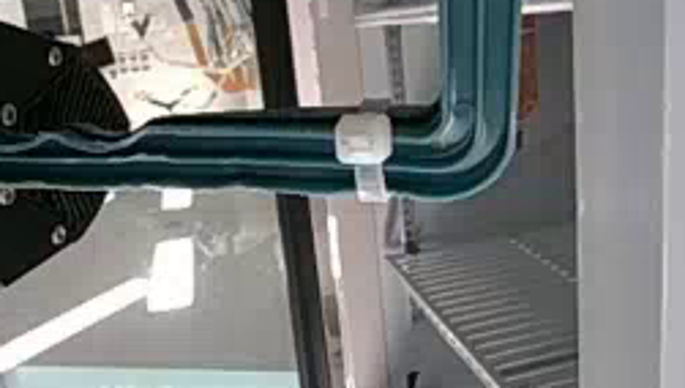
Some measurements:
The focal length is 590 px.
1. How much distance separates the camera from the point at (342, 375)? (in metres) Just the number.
0.805
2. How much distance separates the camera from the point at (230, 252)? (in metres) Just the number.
0.778
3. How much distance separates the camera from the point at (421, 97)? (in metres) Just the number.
0.697
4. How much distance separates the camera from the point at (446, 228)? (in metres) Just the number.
0.747
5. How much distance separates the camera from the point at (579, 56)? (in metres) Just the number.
0.206
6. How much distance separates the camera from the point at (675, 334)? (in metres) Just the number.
0.195
